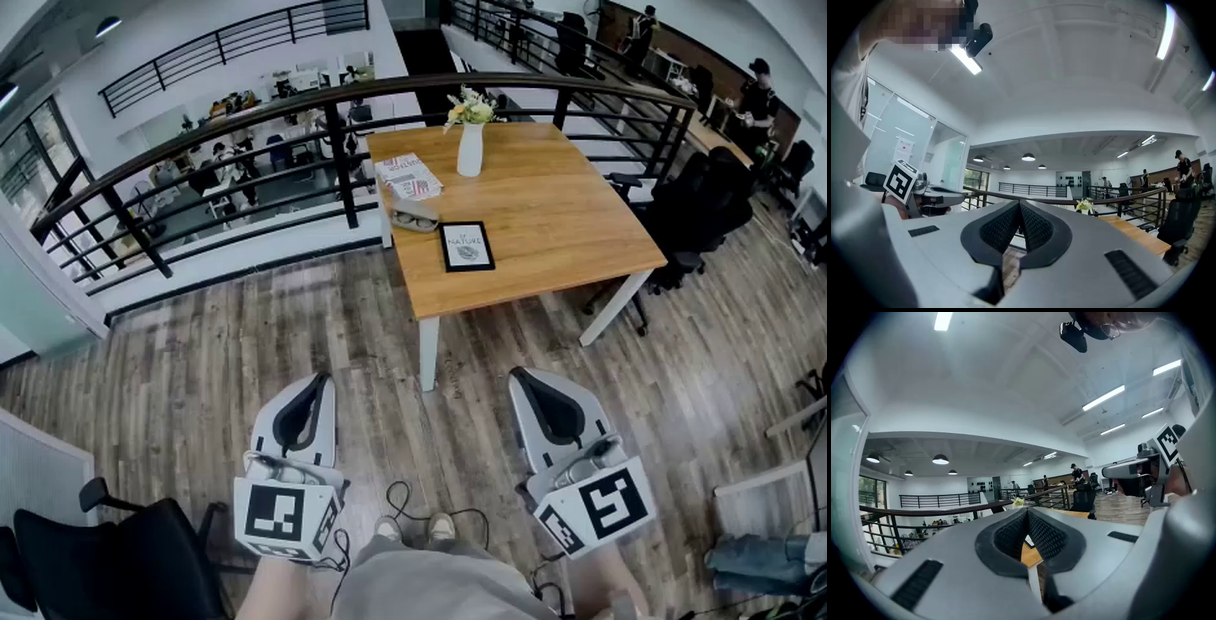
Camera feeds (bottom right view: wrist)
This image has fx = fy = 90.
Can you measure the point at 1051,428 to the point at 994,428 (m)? Between the point at 1051,428 and the point at 994,428, the distance is 2.22 m.
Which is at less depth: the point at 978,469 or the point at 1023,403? Out of the point at 978,469 and the point at 1023,403, closest to the camera is the point at 1023,403.
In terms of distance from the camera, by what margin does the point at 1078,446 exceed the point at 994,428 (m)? Relative to the point at 994,428, the point at 1078,446 is further back by 2.62 m.
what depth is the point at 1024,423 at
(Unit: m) The distance between the lens and the point at 1024,423 is 2.35 m.
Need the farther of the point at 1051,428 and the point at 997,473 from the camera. Of the point at 1051,428 and the point at 997,473, the one farther from the camera is the point at 997,473.
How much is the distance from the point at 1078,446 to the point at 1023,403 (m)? The point at 1078,446 and the point at 1023,403 sit about 3.56 m from each other.
